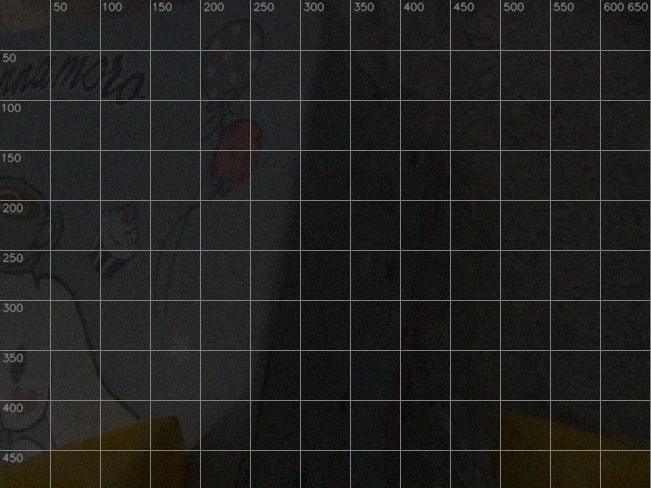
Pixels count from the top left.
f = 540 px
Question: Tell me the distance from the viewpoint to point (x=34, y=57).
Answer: In camera coordinates, point (x=34, y=57) has a depth of 14.0 cm.

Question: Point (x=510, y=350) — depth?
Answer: Point (x=510, y=350) is at a depth of 14.1 cm.

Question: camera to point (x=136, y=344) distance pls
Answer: Judging by eye, point (x=136, y=344) is 10.6 cm from the camera.

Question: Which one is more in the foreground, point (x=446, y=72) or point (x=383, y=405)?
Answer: Point (x=446, y=72) and point (x=383, y=405) differ in depth, and the closer of them is point (x=383, y=405).

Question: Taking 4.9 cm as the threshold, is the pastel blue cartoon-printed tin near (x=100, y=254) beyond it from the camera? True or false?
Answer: true

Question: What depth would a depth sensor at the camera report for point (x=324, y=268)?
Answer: The depth of point (x=324, y=268) is 10.6 cm.

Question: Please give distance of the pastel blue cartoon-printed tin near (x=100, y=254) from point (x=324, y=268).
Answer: The real-world distance between the pastel blue cartoon-printed tin near (x=100, y=254) and point (x=324, y=268) is approximately 4.8 cm.

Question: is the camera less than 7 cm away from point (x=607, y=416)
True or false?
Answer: false

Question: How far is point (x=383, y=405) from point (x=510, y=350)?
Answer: In the real scene, point (x=383, y=405) and point (x=510, y=350) are separated by 3.6 cm, point to point.

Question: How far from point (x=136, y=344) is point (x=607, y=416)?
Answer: In the real scene, point (x=607, y=416) and point (x=136, y=344) are separated by 10.8 cm, point to point.

